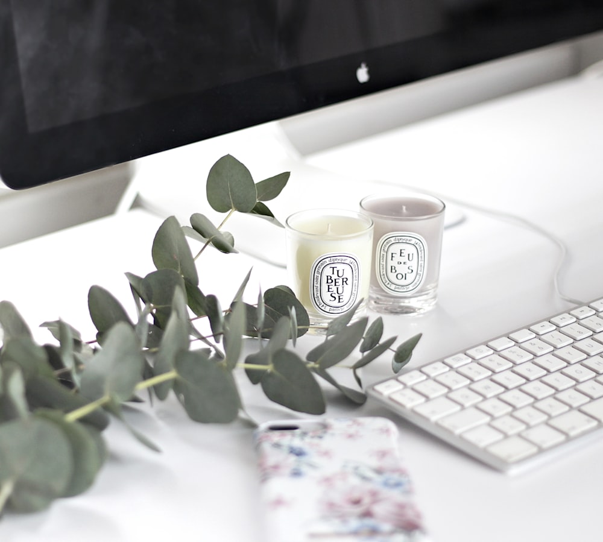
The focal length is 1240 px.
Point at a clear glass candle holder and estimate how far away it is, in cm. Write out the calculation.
Position in the image: (329, 261)
Opposite edges: (327, 325), (328, 209)
Apparent size = √((328 − 327)² + (325 − 209)²) = 116 px
True size ≈ 6.6 cm
Distance = focal length × true size / apparent size = 1240 × 6.6 / 116 = 70.6 cm
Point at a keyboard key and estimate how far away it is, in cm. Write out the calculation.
Position in the image: (464, 420)
Opposite edges: (439, 424), (489, 416)
Apparent size = √((489 − 439)² + (424 − 416)²) = 51 px
True size ≈ 2.4 cm
Distance = focal length × true size / apparent size = 1240 × 2.4 / 51 = 58.4 cm
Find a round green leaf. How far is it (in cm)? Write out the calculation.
Position in the image: (205, 388)
Opposite edges: (179, 352), (230, 421)
Apparent size = √((230 − 179)² + (421 − 352)²) = 86 px
True size ≈ 4.0 cm
Distance = focal length × true size / apparent size = 1240 × 4.0 / 86 = 57.7 cm
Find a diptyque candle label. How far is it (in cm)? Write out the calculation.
Position in the image: (334, 283)
Opposite edges: (328, 313), (340, 254)
Apparent size = √((340 − 328)² + (313 − 254)²) = 60 px
True size ≈ 3.4 cm
Distance = focal length × true size / apparent size = 1240 × 3.4 / 60 = 70.3 cm
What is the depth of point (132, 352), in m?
0.559
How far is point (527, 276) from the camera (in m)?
0.798
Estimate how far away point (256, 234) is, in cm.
84.9
